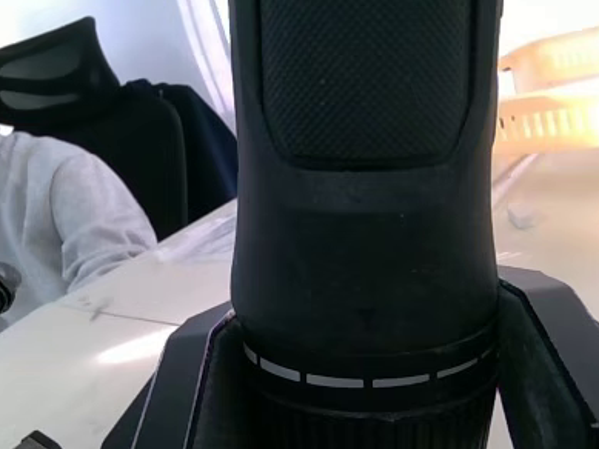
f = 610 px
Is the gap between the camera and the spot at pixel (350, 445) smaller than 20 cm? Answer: yes
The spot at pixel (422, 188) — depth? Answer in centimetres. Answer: 7.0 cm
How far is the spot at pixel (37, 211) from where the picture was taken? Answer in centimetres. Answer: 88.8 cm
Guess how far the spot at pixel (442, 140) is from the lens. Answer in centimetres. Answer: 6.9 cm
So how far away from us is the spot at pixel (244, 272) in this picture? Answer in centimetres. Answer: 8.0 cm
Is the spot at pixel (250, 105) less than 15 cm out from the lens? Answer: yes
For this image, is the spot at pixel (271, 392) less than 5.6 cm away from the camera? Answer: no
